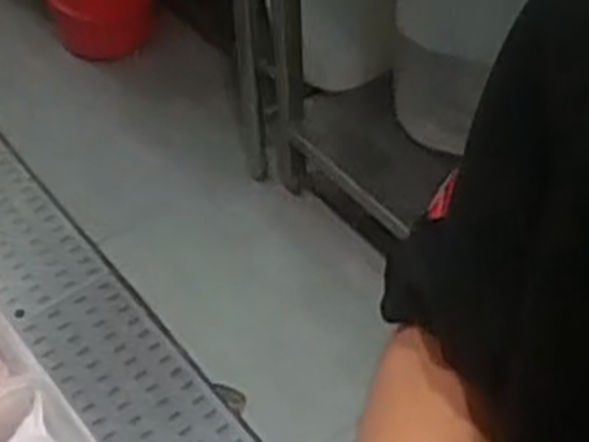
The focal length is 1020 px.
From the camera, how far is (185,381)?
5.524 ft

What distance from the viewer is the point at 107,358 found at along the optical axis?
5.683 ft

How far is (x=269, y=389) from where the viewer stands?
1617 mm

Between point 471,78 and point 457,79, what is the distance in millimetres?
29

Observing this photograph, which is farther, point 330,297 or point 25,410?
point 330,297

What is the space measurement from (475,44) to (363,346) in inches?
19.38

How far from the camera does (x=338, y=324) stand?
159.4 cm

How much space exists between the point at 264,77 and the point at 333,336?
75.4cm

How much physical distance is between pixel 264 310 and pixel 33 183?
2.114ft

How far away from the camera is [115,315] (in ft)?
5.838

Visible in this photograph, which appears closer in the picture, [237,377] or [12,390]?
[12,390]

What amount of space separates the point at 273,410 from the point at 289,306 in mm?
165

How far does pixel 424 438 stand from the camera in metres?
0.403

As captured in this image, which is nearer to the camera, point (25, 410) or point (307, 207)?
point (25, 410)

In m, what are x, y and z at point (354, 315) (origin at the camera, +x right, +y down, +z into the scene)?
(0.090, 0.144, 1.588)

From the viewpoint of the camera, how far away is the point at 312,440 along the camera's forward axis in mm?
1595

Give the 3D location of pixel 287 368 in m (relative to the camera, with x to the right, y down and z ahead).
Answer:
(-0.011, 0.231, 1.613)

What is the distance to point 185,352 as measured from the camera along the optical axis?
165.9 cm

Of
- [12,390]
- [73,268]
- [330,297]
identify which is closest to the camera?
[12,390]

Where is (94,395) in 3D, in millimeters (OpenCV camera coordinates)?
(-329, 287, 1667)

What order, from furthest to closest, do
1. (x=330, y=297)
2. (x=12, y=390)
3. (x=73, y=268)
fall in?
(x=73, y=268)
(x=330, y=297)
(x=12, y=390)

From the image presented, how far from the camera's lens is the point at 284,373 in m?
1.613
